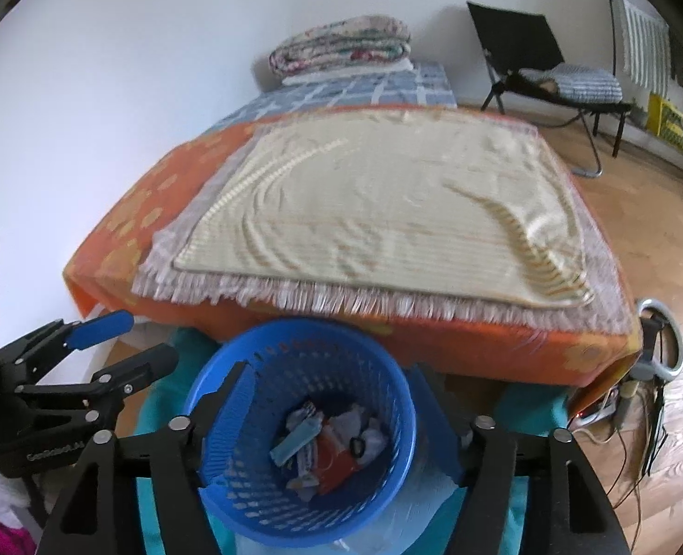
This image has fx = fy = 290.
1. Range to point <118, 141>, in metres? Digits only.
0.646
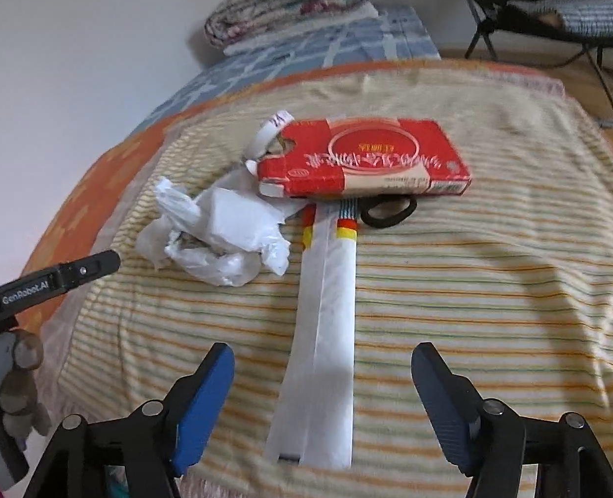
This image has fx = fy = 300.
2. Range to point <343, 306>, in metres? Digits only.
0.158
